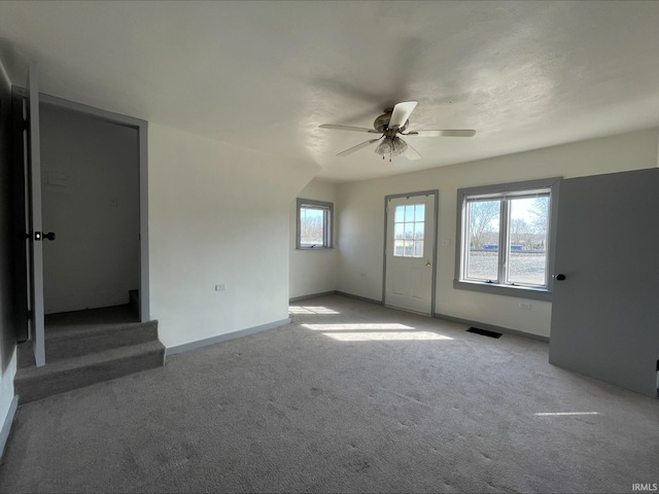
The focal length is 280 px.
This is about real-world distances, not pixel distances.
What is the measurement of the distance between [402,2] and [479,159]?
3275mm

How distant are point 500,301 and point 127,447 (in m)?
4.34

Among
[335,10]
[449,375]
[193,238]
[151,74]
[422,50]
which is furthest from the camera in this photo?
[193,238]

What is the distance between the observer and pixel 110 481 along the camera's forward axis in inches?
59.8

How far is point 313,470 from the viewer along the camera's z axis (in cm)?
160

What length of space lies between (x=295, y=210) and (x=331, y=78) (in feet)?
11.7

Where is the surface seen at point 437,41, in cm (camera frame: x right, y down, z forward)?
(63, -120, 164)

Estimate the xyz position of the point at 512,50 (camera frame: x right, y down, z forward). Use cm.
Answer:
(112, -120, 172)

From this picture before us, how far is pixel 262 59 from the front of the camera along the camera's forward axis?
1.82 meters

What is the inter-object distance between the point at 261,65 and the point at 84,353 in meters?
2.95

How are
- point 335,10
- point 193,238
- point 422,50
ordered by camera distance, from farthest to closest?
point 193,238 → point 422,50 → point 335,10

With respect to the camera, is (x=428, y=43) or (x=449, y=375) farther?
(x=449, y=375)

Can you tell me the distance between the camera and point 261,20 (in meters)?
1.50

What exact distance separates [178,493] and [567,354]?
139 inches

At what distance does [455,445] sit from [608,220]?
8.17 ft

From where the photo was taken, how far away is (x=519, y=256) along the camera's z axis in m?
3.89

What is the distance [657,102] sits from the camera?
7.66ft

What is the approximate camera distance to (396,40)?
1635mm

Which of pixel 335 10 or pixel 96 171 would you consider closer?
pixel 335 10

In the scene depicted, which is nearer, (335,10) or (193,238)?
(335,10)

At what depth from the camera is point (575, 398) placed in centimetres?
234

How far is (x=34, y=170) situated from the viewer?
193cm

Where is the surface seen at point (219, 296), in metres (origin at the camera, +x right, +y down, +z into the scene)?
(-1.38, 0.63, 3.54)
